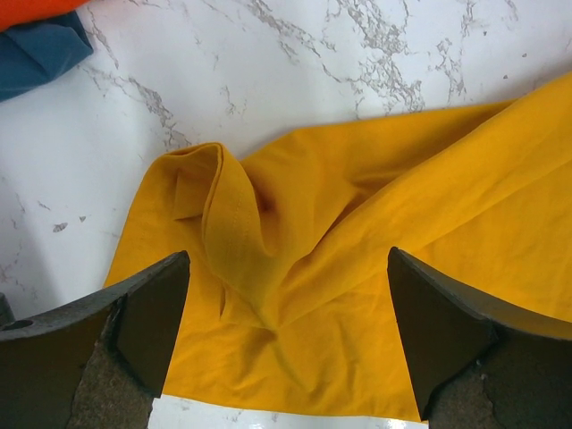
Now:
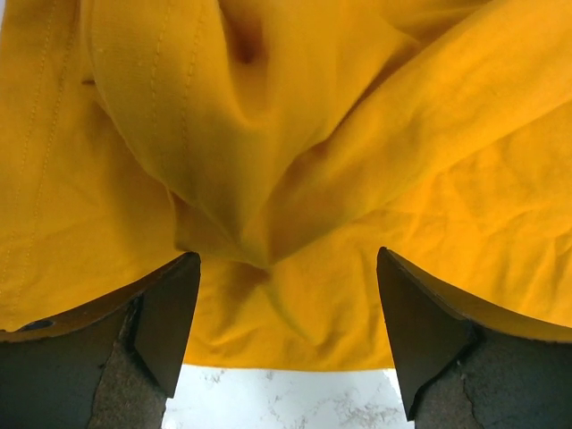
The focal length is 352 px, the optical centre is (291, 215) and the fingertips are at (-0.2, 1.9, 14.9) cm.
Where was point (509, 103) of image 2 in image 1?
[422, 227]
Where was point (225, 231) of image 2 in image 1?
[250, 306]
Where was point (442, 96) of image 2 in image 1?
[379, 225]
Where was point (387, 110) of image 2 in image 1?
[346, 234]
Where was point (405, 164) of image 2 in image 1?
[359, 265]
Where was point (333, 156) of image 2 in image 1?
[315, 262]
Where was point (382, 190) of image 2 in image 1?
[348, 280]
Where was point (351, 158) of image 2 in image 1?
[326, 262]
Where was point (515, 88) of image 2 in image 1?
[424, 218]
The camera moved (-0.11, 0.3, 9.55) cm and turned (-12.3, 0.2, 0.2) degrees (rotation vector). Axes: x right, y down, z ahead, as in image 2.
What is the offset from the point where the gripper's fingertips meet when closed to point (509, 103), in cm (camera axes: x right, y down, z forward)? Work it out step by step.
Match in image 1: (422, 227)
Lens distortion: small
Corrected for the turn = (422, 227) rotated by (12.3, -0.2, -0.2) degrees = (423, 150)
Parallax in x = 423 - 509 = -86 px
Pixels from centre = 423 - 291 = 132 px
Depth = (focal length * move right - pixels from centre * move ahead) / parallax = (352 * (-0.11) - 132 * 9.55) / (-86) = (-38.72 - 1260.6) / (-86) = -1299.32 / (-86) = 15.1 cm
Right of the camera: about 9.5 cm
Down from the camera: about -4.9 cm
Offset = (right, down, depth) - fingertips = (9.5, -4.9, 15.1) - (-0.2, 1.9, 14.9) = (9.7, -6.8, 0.2) cm
Between the fingers? no
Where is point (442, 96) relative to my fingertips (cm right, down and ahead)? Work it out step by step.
Match in image 1: (379, 225)
Lens distortion: small
Corrected for the turn = (379, 225) rotated by (12.3, -0.2, -0.2) degrees = (379, 148)
Parallax in x = 379 - 442 = -63 px
Pixels from centre = 379 - 291 = 88 px
Depth = (focal length * move right - pixels from centre * move ahead) / parallax = (352 * (-0.11) - 88 * 9.55) / (-63) = (-38.72 - 840.4) / (-63) = -879.12 / (-63) = 14.0 cm
Right of the camera = (x - centre x) * depth / focal length = (442 - 291) * 14.0 / 352 = 6.0 cm
Down from the camera = (y - centre y) * depth / focal length = (96 - 215) * 14.0 / 352 = -4.7 cm
Offset = (right, down, depth) - fingertips = (6.0, -4.7, 14.0) - (-0.2, 1.9, 14.9) = (6.2, -6.6, -0.9) cm
Between the fingers? no
